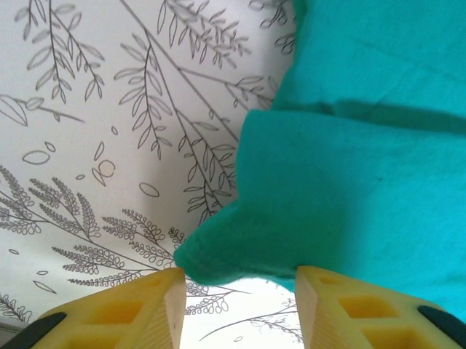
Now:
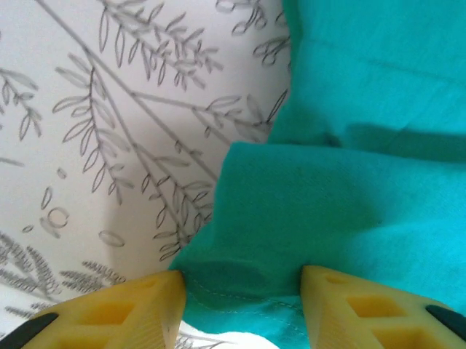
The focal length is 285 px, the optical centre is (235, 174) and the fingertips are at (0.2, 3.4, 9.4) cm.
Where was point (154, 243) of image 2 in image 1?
[184, 195]
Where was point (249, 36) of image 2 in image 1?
[273, 30]
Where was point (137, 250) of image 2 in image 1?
[170, 201]
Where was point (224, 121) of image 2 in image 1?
[249, 96]
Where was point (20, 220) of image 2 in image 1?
[75, 169]
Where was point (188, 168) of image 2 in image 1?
[217, 132]
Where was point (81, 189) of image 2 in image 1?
[129, 145]
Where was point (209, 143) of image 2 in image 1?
[236, 113]
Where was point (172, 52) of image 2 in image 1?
[212, 38]
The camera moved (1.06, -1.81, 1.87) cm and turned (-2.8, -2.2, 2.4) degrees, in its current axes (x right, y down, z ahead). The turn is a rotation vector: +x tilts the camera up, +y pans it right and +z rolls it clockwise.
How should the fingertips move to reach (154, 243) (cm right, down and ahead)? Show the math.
Same point in image 1: (184, 195)
Lens distortion: small
Corrected for the turn = (184, 195) rotated by (2.8, 2.2, -2.4) degrees = (196, 183)
Disparity in y = 183 − 243 = -60 px
Pixels from centre = 183 − 174 = 9 px
Depth = (focal length × move down − pixels from centre × move ahead) / disparity = (285 × (-1.81) − 9 × 1.87) / (-60) = (-515.85 − 16.83) / (-60) = -532.68 / (-60) = 8.9 cm
Right of the camera = (x − centre x) × depth / focal length = (154 − 235) × 8.9 / 285 = -2.5 cm
Down from the camera = (y − centre y) × depth / focal length = (243 − 174) × 8.9 / 285 = 2.2 cm
Offset = (right, down, depth) − fingertips = (-2.5, 2.2, 8.9) − (0.2, 3.4, 9.4) = (-2.7, -1.2, -0.5) cm
Would the fingertips close on that exact spot? maybe
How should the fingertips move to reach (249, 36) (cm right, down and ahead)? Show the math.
Same point in image 1: (273, 30)
Lens distortion: small
Corrected for the turn = (273, 30) rotated by (2.8, 2.2, -2.4) degrees = (279, 9)
Disparity in x = 279 − 249 = 30 px
Pixels from centre = 279 − 235 = 44 px
Depth = (focal length × move right − pixels from centre × move ahead) / disparity = (285 × 1.06 − 44 × 1.87) / 30 = (302.1 − 82.28) / 30 = 219.82 / 30 = 7.3 cm
Right of the camera = (x − centre x) × depth / focal length = (249 − 235) × 7.3 / 285 = 0.4 cm
Down from the camera = (y − centre y) × depth / focal length = (36 − 174) × 7.3 / 285 = -3.5 cm
Offset = (right, down, depth) − fingertips = (0.4, -3.5, 7.3) − (0.2, 3.4, 9.4) = (0.2, -6.9, -2.1) cm
Would the fingertips close on that exact spot? no
